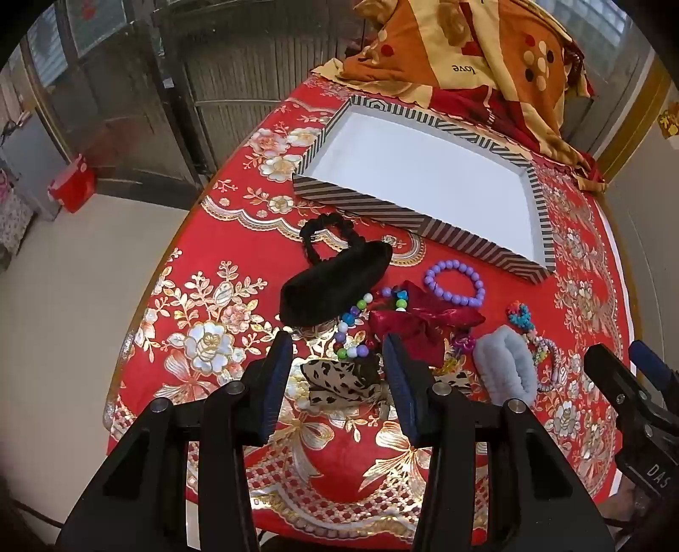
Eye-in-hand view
Operator: I need to know: is the spot at (477, 167) over 20 centimetres from the camera? Answer in JSON.
Robot: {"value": true}
Operator: depth of the spot at (317, 185) relative to the spot at (270, 483), how much more
I need it in cm. Roughly is fine. Answer in JSON.
Robot: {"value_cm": 9}
Operator: What is the depth value of the spot at (353, 304) in cm? Roughly is fine. Answer in JSON.
Robot: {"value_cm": 23}
Operator: what's the gap in depth from the spot at (188, 435) to the spot at (528, 380)
I need it in cm. Roughly is fine. Answer in JSON.
Robot: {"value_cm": 11}
Operator: What's the distance from my viewpoint to the spot at (524, 159) in cm? Roughly is fine. Answer in JSON.
Robot: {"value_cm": 33}
Operator: Please estimate how far the spot at (317, 185) lies from the spot at (188, 435). I need it in cm. Roughly is fine. Answer in JSON.
Robot: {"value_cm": 25}
